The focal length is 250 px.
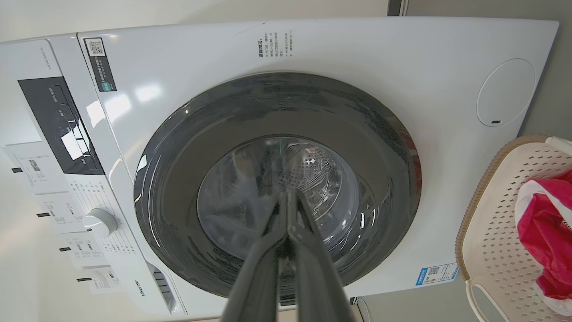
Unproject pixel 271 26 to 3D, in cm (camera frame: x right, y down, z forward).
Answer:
(-1.7, -16.5, 29.5)

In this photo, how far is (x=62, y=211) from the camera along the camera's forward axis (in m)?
0.43

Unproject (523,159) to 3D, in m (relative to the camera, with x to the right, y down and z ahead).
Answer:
(0.327, -0.002, 0.326)

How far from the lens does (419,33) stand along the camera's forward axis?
0.30m

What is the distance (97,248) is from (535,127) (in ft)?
2.68

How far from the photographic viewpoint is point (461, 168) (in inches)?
16.24

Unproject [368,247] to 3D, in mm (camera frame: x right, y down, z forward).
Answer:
(156, 164, 465)

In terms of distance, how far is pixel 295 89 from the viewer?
30.0 cm

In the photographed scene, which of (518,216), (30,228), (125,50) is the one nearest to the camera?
(125,50)

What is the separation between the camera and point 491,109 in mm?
360

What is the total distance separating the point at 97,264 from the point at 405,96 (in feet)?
2.16

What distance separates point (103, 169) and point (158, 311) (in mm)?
407

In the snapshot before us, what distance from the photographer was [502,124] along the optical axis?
37.4cm

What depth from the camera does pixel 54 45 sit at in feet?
0.96

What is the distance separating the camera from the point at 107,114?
1.117ft

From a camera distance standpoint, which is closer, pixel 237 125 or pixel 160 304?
pixel 237 125

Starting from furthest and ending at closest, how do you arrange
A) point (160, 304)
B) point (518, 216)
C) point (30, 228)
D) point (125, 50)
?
point (160, 304), point (30, 228), point (518, 216), point (125, 50)

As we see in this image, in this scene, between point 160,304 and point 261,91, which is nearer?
point 261,91

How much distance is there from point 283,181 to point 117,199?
0.941ft

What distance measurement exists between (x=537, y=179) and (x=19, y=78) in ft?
2.43

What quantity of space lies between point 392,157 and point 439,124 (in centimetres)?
9.0

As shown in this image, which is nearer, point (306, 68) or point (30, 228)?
point (306, 68)

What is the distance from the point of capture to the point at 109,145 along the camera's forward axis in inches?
14.36
